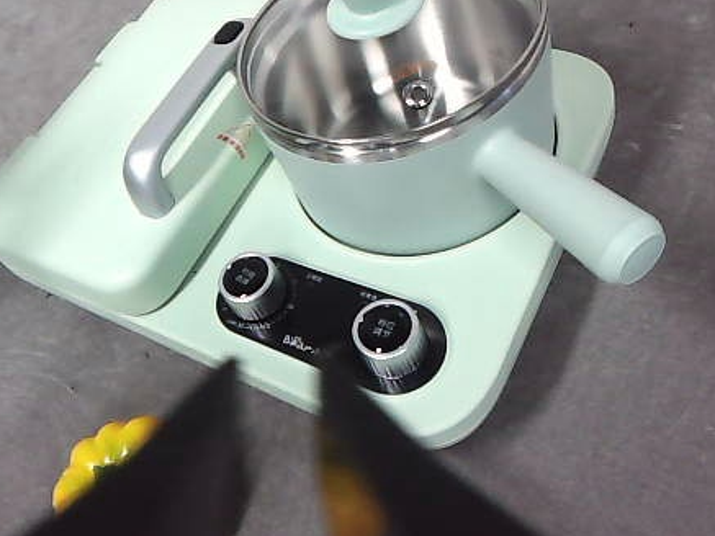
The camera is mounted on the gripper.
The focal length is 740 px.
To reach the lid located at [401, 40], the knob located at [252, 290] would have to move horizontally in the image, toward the right.
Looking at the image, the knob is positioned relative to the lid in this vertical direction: down.
